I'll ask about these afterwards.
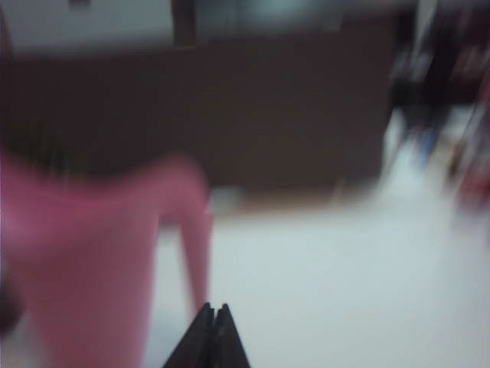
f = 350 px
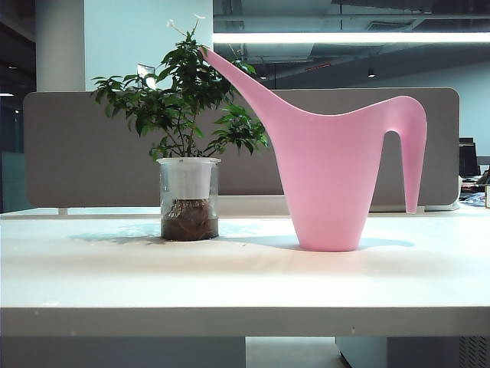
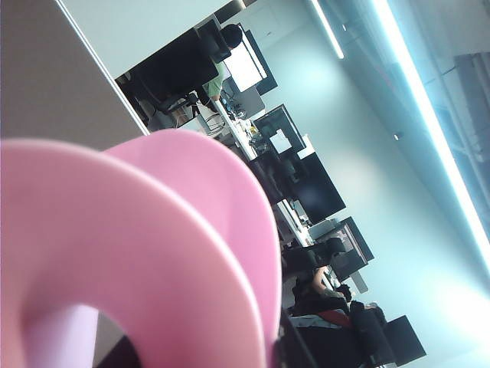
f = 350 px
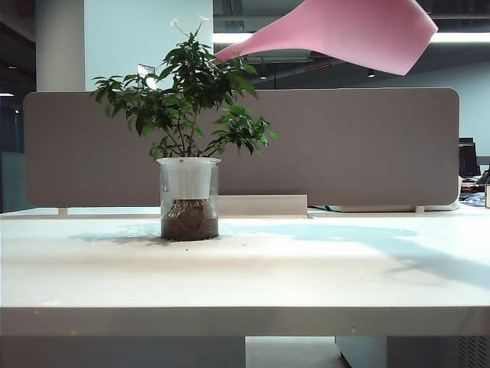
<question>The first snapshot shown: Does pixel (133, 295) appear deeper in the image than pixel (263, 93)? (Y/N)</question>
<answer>N</answer>
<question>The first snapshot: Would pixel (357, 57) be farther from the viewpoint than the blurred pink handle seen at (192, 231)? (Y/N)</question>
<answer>Y</answer>
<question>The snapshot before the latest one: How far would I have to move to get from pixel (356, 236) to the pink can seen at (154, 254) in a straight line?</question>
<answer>The pink can seen at (154, 254) lies at a distance from pixel (356, 236) of about 402.0cm.</answer>
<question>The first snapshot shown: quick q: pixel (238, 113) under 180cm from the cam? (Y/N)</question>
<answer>Y</answer>
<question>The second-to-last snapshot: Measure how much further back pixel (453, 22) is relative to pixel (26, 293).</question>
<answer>The camera's distance to pixel (453, 22) is greater than its distance to pixel (26, 293) by 301.6cm.</answer>
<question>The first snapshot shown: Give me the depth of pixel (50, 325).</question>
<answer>By my estimate, pixel (50, 325) is 32.1cm from the camera.</answer>
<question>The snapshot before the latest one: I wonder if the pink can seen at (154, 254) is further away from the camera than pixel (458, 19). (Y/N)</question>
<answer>N</answer>
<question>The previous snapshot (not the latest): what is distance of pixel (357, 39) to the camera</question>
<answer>The estimated depth of pixel (357, 39) from the camera is 475.7cm.</answer>
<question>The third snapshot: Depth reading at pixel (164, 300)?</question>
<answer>From where the picture was taken, pixel (164, 300) is about 7.0cm away.</answer>
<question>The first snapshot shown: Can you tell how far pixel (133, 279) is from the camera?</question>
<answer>The z-distance from the camera to pixel (133, 279) is 32.6cm.</answer>
